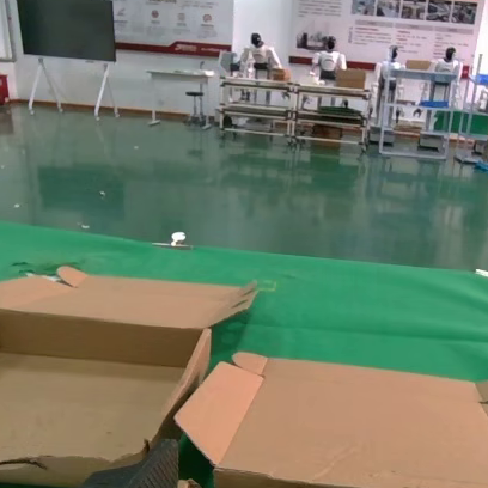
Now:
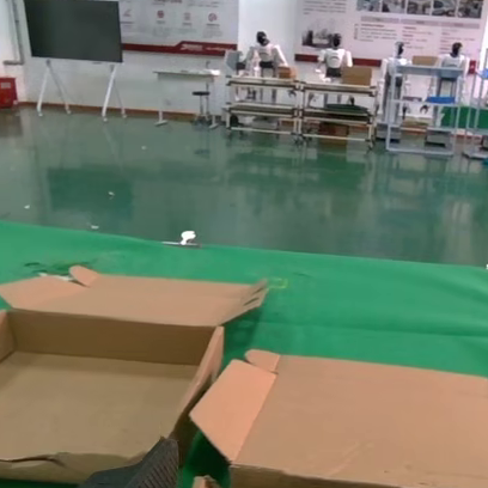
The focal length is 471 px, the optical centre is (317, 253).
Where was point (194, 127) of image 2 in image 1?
[187, 127]
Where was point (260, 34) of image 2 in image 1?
[254, 35]
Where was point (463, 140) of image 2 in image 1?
[456, 144]
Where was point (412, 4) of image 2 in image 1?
[406, 8]
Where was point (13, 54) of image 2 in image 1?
[5, 51]
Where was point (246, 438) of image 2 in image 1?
[232, 441]
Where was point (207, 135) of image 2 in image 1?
[200, 136]
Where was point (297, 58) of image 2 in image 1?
[291, 60]
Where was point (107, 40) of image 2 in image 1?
[100, 38]
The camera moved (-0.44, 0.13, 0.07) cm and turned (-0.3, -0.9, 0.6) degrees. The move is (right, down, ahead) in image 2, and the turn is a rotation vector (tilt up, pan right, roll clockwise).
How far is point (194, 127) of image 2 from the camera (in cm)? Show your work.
Match in image 1: (187, 127)
Lens distortion: small
Corrected for the turn = (187, 127) rotated by (0.3, 0.9, -0.6) degrees = (193, 126)
Shift in x = 193 - 194 = -1 px, too small to triangulate
Depth ≈ 668.4 cm
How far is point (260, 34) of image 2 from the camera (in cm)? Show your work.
Match in image 1: (254, 35)
Lens distortion: small
Corrected for the turn = (254, 35) rotated by (0.3, 0.9, -0.6) degrees = (259, 33)
Shift in x = 259 - 260 = -1 px, too small to triangulate
Depth ≈ 615.1 cm
